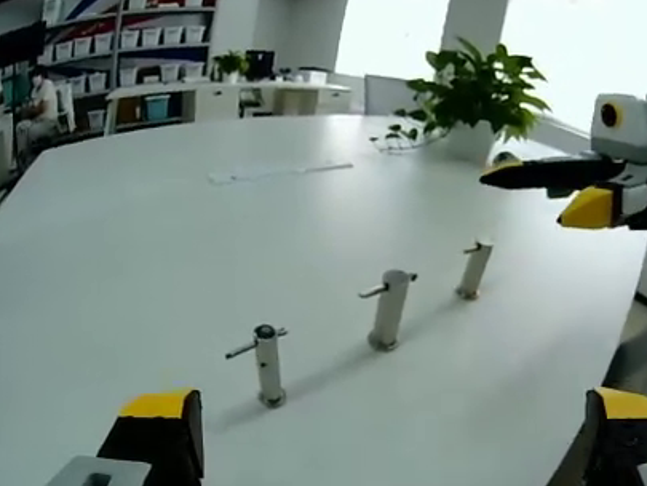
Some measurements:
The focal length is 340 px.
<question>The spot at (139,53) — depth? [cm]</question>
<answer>384.3</answer>
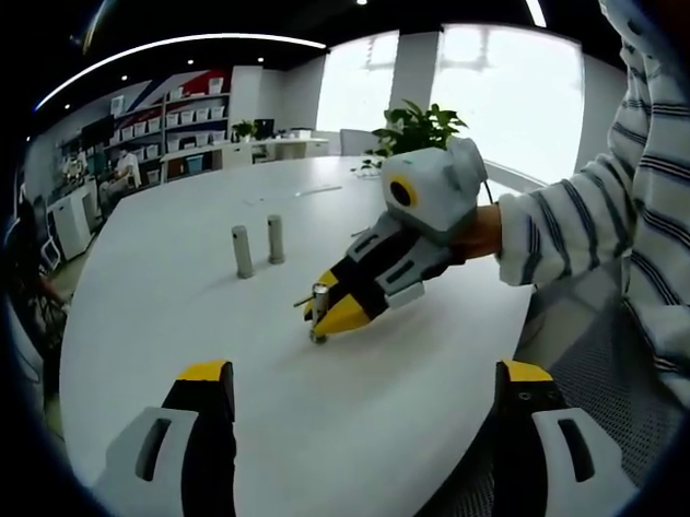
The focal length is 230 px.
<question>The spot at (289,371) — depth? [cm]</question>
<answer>17.9</answer>
